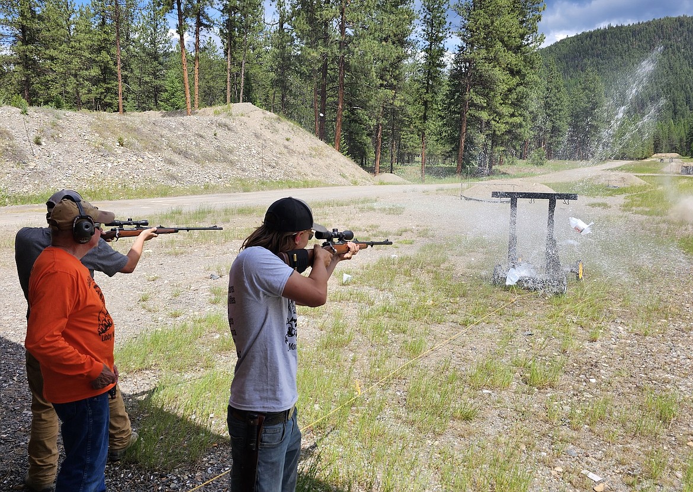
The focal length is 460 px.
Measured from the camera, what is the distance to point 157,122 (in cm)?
3033

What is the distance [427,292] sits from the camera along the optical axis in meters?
8.30

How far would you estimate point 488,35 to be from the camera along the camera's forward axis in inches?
1542

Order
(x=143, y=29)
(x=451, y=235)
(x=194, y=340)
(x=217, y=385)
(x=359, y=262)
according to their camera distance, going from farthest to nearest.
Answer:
(x=143, y=29) → (x=451, y=235) → (x=359, y=262) → (x=194, y=340) → (x=217, y=385)

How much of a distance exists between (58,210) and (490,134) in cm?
4473

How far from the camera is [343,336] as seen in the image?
613cm

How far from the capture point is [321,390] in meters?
4.64

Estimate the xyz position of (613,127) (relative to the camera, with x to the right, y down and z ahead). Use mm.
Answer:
(39760, -17612, 68688)

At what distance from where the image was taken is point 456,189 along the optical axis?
90.5ft

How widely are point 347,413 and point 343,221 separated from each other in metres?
11.9

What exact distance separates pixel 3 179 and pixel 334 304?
19.1m

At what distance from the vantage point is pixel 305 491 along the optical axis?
10.5 ft

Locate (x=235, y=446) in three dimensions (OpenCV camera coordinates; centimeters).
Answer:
(-53, 96, 221)

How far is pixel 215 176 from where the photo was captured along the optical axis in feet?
90.5

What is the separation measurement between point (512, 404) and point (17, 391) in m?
4.85

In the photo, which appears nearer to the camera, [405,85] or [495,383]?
[495,383]

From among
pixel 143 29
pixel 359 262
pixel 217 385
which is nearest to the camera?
pixel 217 385

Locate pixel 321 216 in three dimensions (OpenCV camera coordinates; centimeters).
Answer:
(-87, -103, 1644)

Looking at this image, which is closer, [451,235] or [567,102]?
[451,235]

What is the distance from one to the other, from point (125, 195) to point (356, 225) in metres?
12.0

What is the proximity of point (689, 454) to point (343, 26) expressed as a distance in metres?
38.4

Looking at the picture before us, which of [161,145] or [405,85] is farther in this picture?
[405,85]

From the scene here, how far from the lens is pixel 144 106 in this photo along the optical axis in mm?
62375
